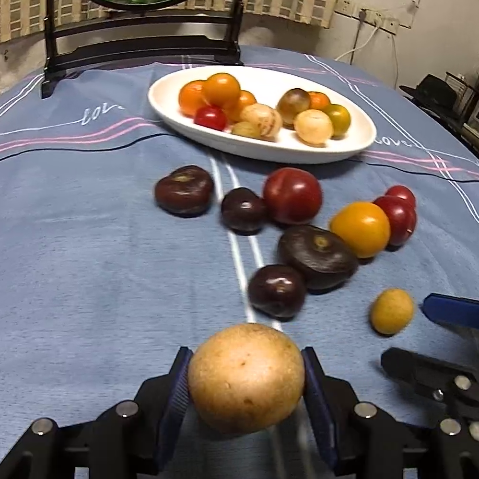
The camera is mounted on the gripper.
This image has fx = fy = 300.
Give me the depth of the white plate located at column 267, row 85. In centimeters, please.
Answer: 35.2 cm
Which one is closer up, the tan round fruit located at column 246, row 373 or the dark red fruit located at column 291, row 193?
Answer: the tan round fruit
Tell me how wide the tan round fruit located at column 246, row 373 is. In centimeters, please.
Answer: 4.3 cm
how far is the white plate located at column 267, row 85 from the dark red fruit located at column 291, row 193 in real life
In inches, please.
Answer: 10.9 in
